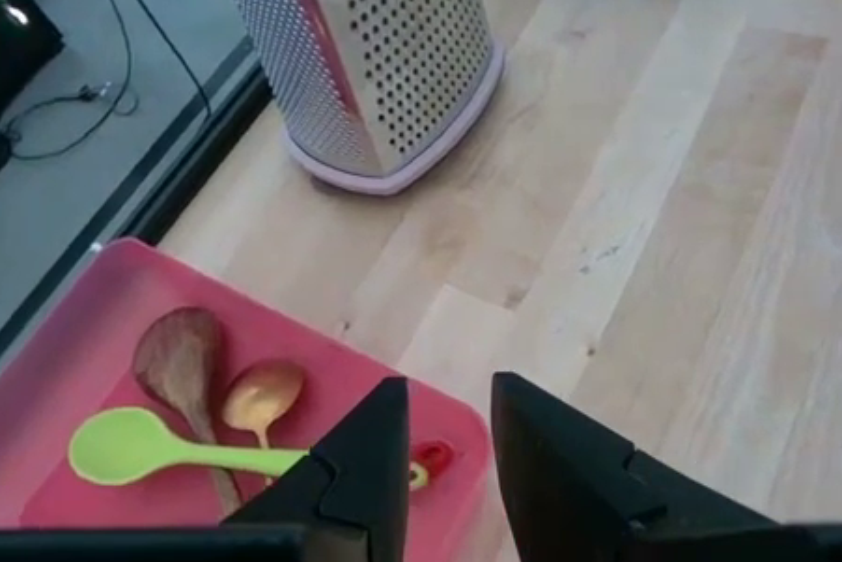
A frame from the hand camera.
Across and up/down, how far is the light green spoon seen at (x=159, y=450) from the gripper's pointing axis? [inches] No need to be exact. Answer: Left 5 in and down 6 in.
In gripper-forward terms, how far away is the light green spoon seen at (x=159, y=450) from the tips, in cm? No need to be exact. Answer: Roughly 19 cm.
